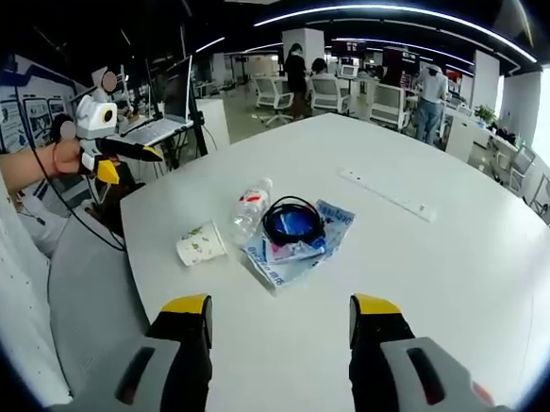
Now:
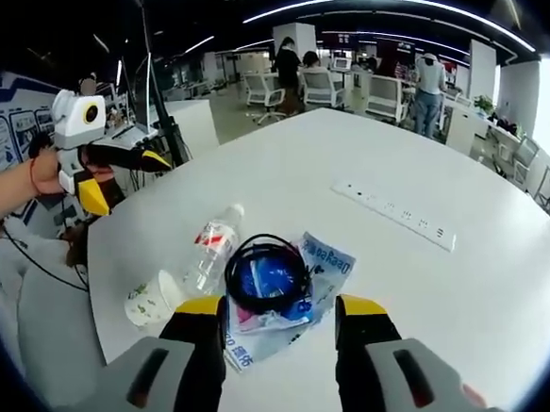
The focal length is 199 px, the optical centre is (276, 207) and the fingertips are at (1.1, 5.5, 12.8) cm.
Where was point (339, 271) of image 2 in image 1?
[343, 223]
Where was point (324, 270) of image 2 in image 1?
[333, 220]
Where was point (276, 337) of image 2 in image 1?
[301, 264]
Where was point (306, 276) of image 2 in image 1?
[321, 223]
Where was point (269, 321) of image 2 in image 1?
[296, 250]
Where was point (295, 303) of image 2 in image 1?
[314, 240]
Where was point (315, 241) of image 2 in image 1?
[326, 205]
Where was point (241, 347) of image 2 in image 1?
[275, 272]
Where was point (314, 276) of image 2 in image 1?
[326, 226]
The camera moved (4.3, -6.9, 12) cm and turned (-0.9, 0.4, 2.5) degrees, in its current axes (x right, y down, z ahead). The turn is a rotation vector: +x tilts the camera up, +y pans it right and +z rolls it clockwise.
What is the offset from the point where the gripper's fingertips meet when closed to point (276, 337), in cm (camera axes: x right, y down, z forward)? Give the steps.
In image 1: (301, 264)
Lens distortion: too large to triangulate
Estimated depth: about 20.4 cm
Right of the camera: about 0.0 cm
Down from the camera: about 15.9 cm
Offset = (right, down, depth) - fingertips = (0.0, 15.9, 20.4) - (1.1, 5.5, 12.8) = (-1.1, 10.4, 7.6) cm
Between the fingers? no
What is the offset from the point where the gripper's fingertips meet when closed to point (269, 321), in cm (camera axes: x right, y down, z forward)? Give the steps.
In image 1: (296, 250)
Lens distortion: too large to triangulate
Estimated depth: about 20.4 cm
Right of the camera: about -0.9 cm
Down from the camera: about 13.4 cm
Offset = (right, down, depth) - fingertips = (-0.9, 13.4, 20.4) - (1.1, 5.5, 12.8) = (-2.0, 7.9, 7.6) cm
Between the fingers? no
